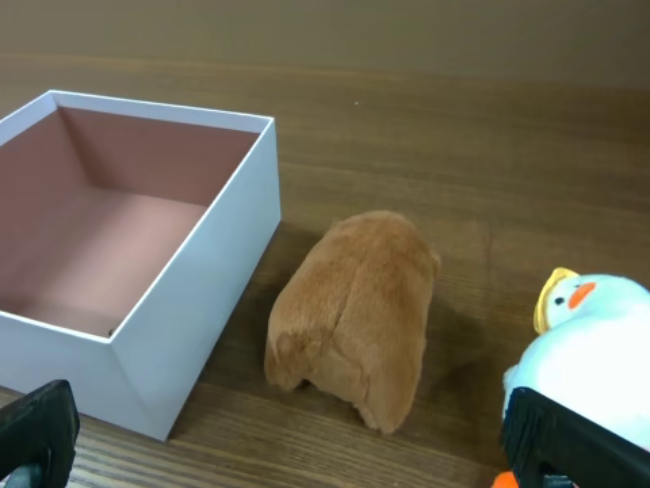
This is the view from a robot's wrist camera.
**Question:** A sideways reach starts at the brown plush and ends at the white penguin-like toy. Which image direction is that, right or left?
**Answer:** right

**Question:** Which side of the white penguin-like toy is the inner side, facing the brown plush, in the image, left or right?
**Answer:** left

